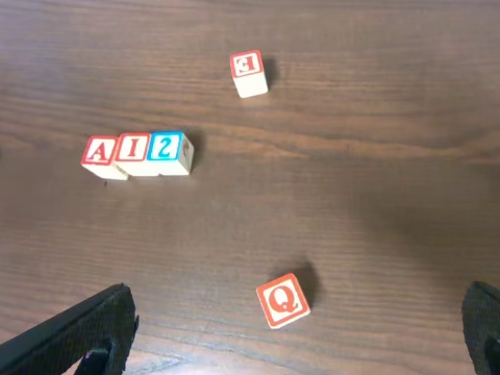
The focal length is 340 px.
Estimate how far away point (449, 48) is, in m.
0.35
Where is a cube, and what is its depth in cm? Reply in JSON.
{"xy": [247, 66], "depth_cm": 32.6}
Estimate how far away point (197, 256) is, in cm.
29.0
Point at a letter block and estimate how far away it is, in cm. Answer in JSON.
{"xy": [101, 150], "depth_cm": 30.4}
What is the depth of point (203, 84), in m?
0.36
